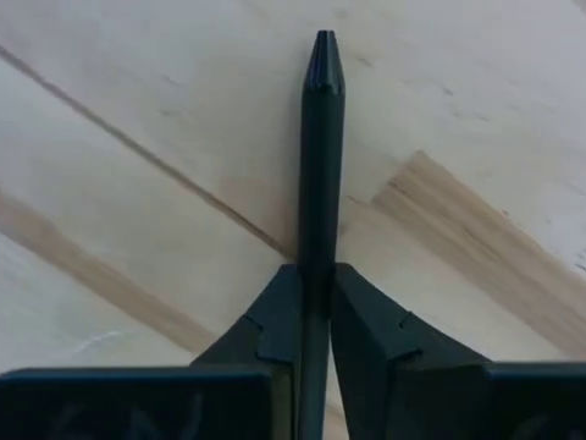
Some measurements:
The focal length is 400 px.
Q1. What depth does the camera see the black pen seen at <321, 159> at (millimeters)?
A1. The depth is 90 mm.

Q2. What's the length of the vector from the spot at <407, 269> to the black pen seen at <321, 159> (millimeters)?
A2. 38 mm or so.

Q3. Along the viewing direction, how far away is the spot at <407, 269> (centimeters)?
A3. 10.4 cm from the camera.

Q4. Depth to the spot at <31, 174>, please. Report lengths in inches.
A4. Its depth is about 3.9 in.

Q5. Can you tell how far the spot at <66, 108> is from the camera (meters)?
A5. Roughly 0.094 m from the viewpoint.

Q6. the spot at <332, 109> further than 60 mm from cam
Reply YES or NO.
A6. YES

